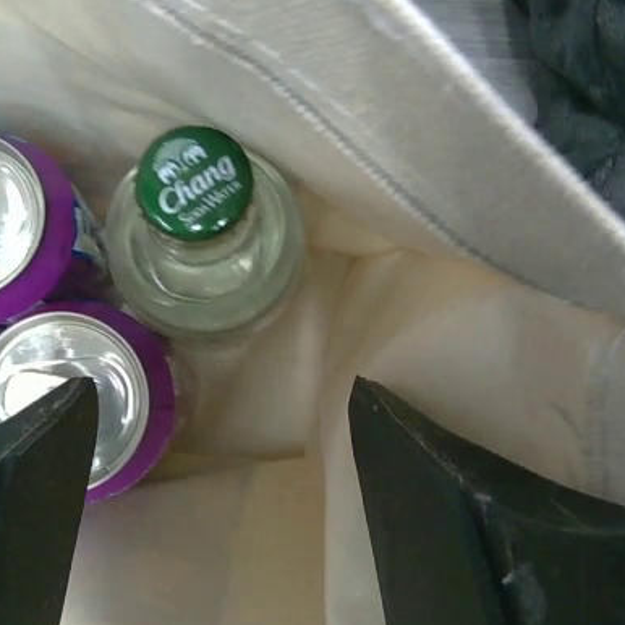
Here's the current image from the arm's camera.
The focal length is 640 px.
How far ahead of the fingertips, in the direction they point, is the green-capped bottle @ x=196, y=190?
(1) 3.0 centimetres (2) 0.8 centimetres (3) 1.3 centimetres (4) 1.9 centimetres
(1)
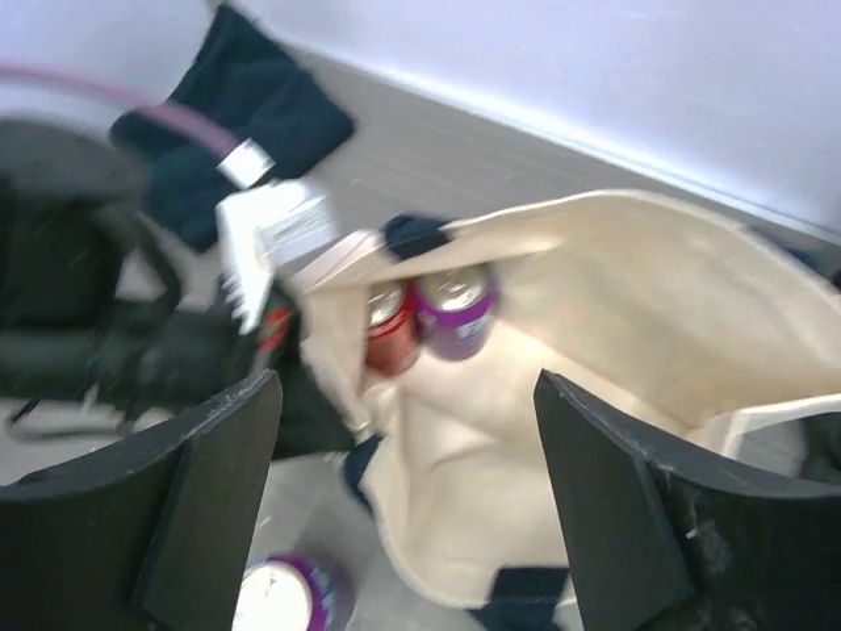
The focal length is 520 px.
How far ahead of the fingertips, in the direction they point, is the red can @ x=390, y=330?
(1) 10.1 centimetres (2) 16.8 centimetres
(2)
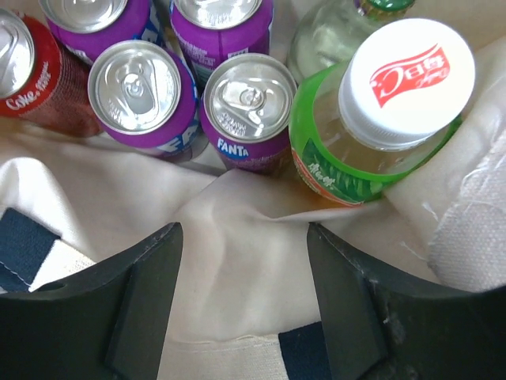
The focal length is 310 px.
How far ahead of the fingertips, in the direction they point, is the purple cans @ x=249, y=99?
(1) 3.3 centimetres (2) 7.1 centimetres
(2)
